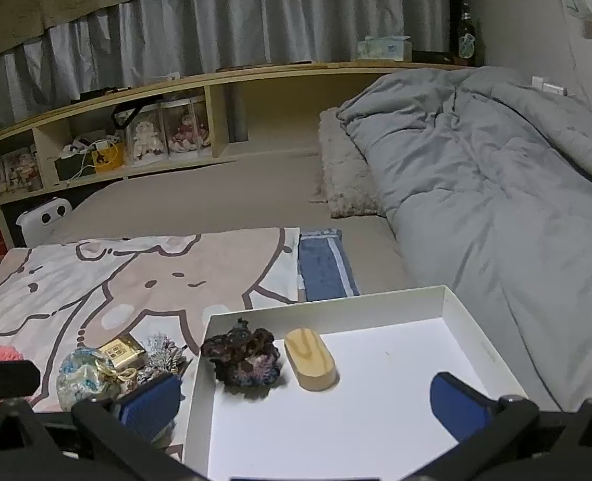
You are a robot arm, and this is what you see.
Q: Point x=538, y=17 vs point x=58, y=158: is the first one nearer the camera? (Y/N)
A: Y
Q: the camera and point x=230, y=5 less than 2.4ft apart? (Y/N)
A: N
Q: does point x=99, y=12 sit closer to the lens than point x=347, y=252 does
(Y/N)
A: N
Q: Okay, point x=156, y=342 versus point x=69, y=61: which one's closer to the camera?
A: point x=156, y=342
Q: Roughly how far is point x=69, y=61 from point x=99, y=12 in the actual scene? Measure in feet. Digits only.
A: 0.8
